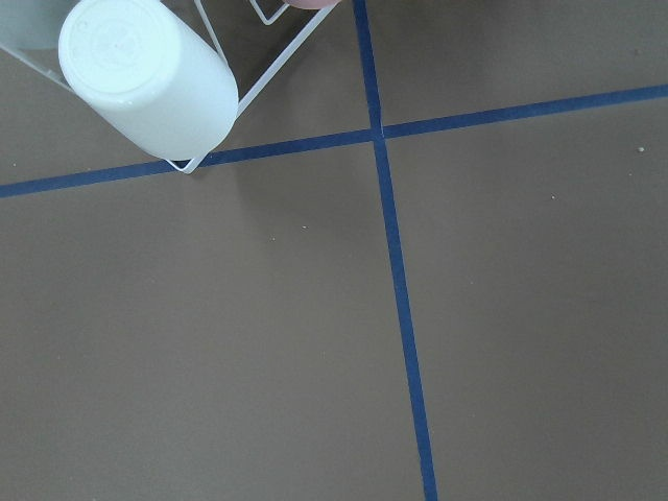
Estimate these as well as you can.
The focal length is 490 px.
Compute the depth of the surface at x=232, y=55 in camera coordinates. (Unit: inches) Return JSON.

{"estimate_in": 15.0}

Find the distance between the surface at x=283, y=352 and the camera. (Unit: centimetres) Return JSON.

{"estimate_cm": 38.0}

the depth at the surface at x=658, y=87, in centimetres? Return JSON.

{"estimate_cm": 37.0}

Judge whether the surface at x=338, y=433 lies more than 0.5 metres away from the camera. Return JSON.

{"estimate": false}

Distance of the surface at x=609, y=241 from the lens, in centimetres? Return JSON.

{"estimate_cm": 37.1}

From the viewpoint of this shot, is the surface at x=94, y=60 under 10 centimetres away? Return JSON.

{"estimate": false}

